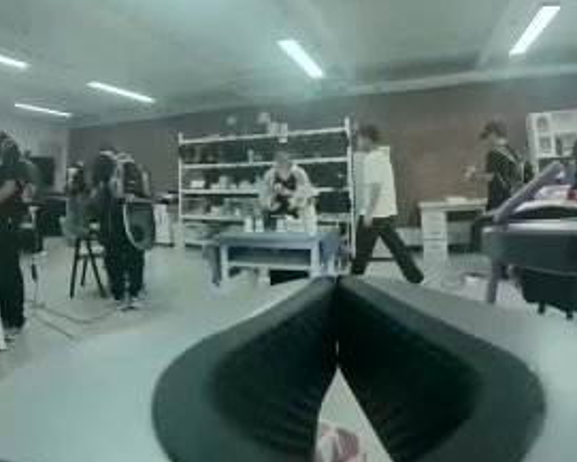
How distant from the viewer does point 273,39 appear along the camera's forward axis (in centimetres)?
340.6

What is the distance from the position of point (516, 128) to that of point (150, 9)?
4.997 m

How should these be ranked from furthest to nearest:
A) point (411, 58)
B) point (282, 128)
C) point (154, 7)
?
point (282, 128) > point (411, 58) > point (154, 7)

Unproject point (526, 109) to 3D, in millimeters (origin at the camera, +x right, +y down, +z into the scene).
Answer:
(3481, -1564, 3688)

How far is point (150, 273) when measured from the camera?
4146 mm

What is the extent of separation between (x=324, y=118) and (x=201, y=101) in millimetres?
2250

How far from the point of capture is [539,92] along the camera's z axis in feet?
11.708

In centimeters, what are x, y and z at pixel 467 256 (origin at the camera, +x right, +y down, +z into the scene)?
(239.7, 45.6, 410.7)

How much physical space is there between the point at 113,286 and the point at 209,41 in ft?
9.699

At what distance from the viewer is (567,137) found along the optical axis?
351.2 cm

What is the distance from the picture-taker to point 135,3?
8.160 ft

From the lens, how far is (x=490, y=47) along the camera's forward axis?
310.1cm

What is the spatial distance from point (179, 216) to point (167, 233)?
505 millimetres

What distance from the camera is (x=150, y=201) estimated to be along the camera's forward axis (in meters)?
2.939

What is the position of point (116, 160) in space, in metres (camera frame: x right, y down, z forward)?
(-1.567, -0.556, 2.724)

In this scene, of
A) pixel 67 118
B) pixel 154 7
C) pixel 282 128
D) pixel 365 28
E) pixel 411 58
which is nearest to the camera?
pixel 154 7

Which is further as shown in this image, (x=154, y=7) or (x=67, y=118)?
(x=67, y=118)

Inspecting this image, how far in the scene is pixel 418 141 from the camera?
4.299 m

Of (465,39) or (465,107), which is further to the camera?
(465,107)

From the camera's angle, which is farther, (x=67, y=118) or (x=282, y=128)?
(x=67, y=118)

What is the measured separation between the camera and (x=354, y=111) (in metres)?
4.522

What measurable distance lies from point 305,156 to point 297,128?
20.78 inches

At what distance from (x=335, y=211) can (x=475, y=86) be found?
2807 millimetres
